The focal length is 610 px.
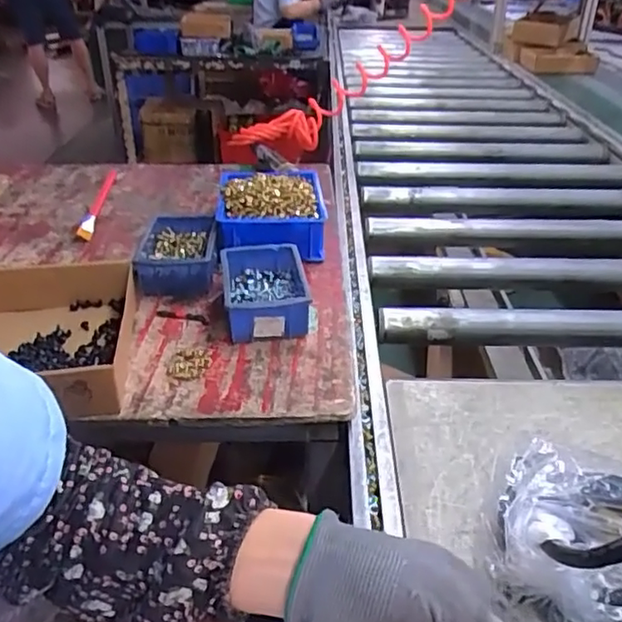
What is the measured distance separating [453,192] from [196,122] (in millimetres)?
1559

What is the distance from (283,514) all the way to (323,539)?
39 millimetres

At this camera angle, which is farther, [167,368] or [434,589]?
[167,368]

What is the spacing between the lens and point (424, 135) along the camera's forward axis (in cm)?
158.9

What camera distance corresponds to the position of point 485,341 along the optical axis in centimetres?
79.3

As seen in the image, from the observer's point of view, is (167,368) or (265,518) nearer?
(265,518)

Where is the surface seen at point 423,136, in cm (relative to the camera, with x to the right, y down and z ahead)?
(29.4, -45.5, 158.4)

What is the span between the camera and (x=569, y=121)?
5.386 feet

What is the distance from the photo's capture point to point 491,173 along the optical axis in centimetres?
134.0

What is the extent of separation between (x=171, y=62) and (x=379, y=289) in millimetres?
1656

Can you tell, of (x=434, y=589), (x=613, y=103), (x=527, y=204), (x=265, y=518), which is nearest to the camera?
(x=434, y=589)

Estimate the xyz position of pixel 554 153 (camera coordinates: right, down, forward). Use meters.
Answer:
(0.588, -0.381, 1.467)

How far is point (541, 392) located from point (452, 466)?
155 millimetres

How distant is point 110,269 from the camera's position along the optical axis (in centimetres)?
72.0

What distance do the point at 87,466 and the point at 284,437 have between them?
9.75 inches

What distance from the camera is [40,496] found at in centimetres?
36.1

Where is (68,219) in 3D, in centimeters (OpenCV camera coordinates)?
(-38.4, -14.4, 96.1)

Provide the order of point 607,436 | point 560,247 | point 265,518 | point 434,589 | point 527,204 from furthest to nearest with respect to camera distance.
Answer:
point 527,204 → point 560,247 → point 607,436 → point 265,518 → point 434,589

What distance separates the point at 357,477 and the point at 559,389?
0.253 metres

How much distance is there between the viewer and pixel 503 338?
800 millimetres

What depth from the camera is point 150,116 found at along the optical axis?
94.81 inches

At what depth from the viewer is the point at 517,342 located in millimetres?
803

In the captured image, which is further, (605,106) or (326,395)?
(605,106)
